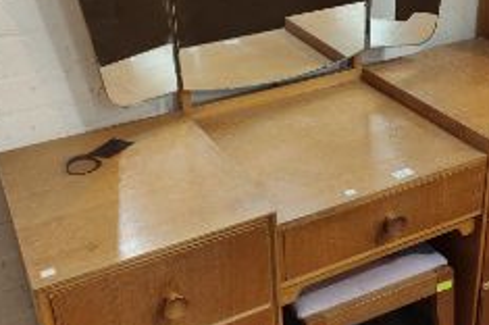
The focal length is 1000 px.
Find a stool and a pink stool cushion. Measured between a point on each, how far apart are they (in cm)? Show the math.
Stool: pixel (365, 307), depth ≈ 213.2 cm
Pink stool cushion: pixel (367, 280), depth ≈ 215.1 cm
Offset across the image ≈ 5.6 cm
Depth offset = 215.1 - 213.2 = 1.9 cm
Distance = √(offset across the image² + depth offset²) = √(5.6² + 1.9²) = 5.9 cm
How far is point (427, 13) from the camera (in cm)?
243.7
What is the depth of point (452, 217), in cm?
211.6
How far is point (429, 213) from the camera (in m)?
2.078
